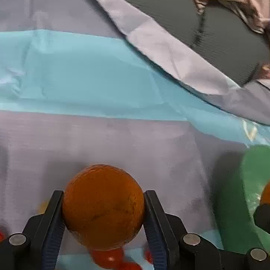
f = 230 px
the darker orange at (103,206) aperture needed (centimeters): 4
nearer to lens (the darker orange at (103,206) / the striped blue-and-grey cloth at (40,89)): darker orange
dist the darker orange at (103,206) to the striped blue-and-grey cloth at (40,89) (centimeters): 27
